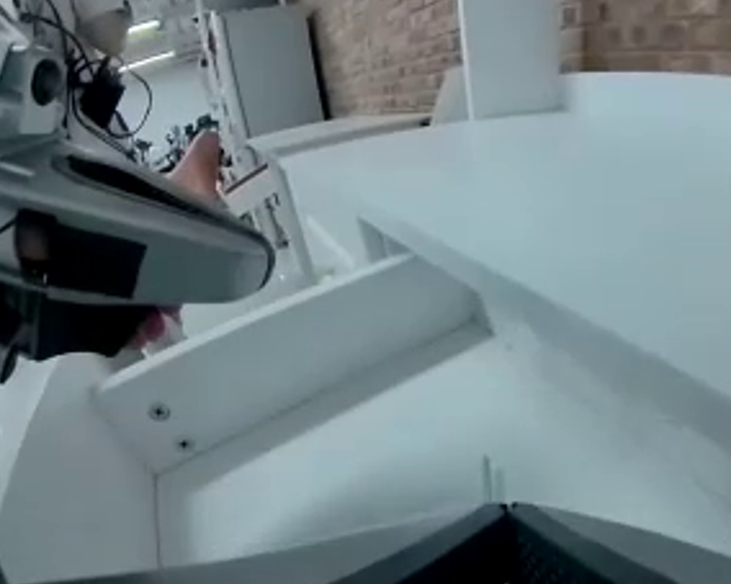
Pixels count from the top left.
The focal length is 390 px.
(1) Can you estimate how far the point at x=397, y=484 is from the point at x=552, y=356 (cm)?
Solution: Approx. 12.8 cm
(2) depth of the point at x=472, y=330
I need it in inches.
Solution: Approx. 12.6 in
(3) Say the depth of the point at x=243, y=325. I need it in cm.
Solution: Approx. 26.6 cm
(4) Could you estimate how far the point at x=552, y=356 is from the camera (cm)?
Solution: Approx. 23.1 cm
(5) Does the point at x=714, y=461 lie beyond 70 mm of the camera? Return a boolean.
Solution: True
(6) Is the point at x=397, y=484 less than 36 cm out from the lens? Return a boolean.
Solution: True
